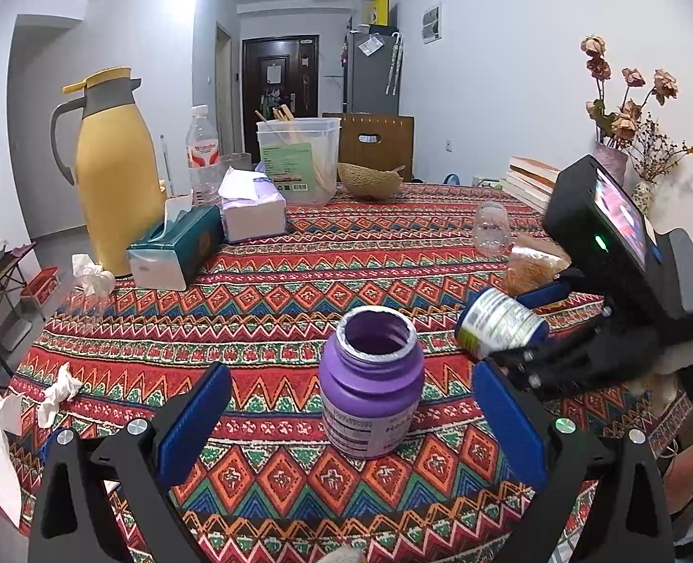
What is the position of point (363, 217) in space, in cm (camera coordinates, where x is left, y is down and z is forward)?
(-3.1, -11.9, 54.9)

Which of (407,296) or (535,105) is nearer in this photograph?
(407,296)

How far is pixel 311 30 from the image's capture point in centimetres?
337.4

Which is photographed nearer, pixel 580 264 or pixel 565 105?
pixel 580 264

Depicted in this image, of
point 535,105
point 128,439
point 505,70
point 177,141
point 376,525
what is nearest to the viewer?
point 128,439

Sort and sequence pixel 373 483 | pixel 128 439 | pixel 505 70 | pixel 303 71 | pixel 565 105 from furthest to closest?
pixel 303 71, pixel 505 70, pixel 565 105, pixel 373 483, pixel 128 439

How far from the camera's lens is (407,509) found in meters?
0.150

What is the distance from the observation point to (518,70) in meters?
1.006

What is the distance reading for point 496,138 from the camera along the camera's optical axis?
1345 millimetres

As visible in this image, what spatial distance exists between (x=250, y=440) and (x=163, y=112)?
285.1 centimetres

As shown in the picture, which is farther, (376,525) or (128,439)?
(376,525)

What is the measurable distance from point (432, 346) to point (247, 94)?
16.088 ft

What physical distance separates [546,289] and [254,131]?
193.65 inches

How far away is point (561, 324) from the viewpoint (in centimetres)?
29.8

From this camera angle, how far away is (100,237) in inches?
12.81

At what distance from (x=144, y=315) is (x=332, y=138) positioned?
47.8 cm

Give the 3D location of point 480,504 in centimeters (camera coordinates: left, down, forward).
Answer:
(-9.0, 15.2, 14.6)

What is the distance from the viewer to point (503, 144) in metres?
1.297

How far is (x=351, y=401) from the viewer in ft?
0.484

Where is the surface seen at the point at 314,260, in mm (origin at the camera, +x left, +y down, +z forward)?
(43, -29, 409)

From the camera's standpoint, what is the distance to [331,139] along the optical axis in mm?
561

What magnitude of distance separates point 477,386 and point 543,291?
0.167m

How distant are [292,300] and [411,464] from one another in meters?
0.217
